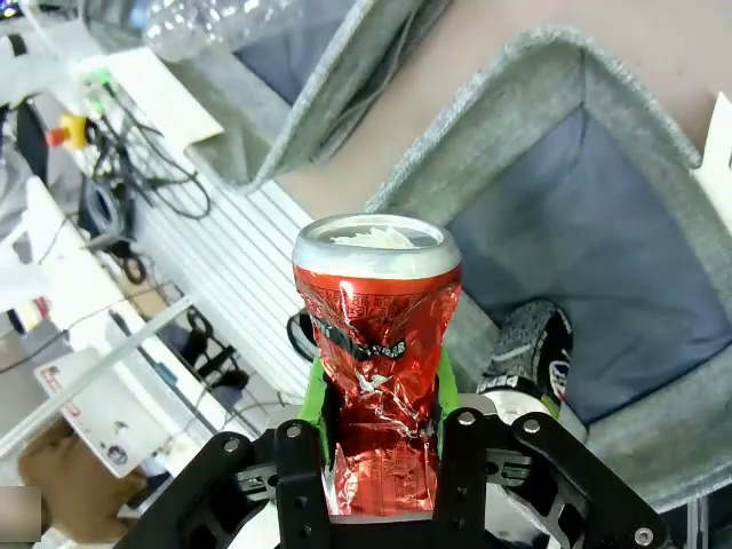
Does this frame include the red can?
yes
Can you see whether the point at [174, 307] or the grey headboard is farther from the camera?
no grey headboard in this image
